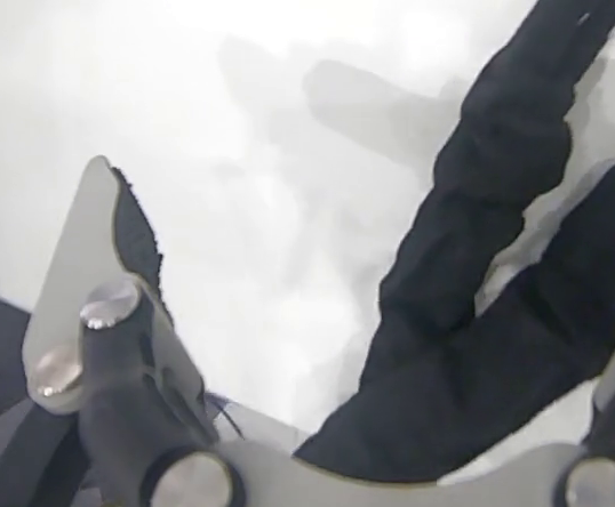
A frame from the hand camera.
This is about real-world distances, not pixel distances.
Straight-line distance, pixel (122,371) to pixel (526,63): 4 inches.
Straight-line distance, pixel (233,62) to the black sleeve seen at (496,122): 3 inches.
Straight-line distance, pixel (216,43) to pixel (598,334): 5 inches.
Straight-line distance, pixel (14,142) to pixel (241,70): 5 inches.
